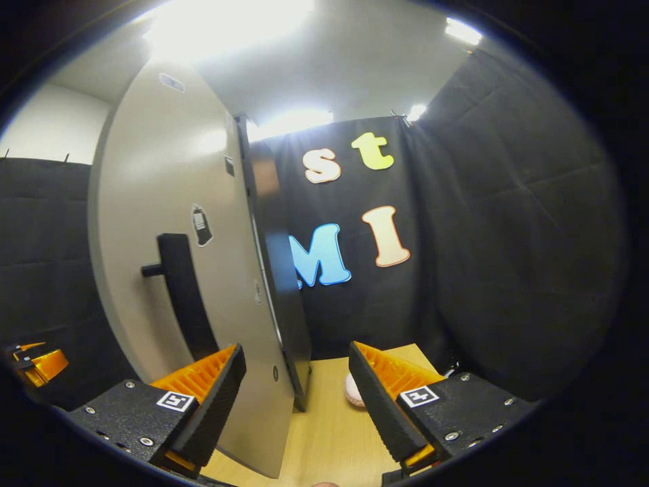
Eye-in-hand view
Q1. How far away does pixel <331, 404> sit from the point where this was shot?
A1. Approximately 46.3 cm.

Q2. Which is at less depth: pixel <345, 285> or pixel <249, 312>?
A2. Pixel <249, 312>.

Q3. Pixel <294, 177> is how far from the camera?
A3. Approximately 104.4 cm.

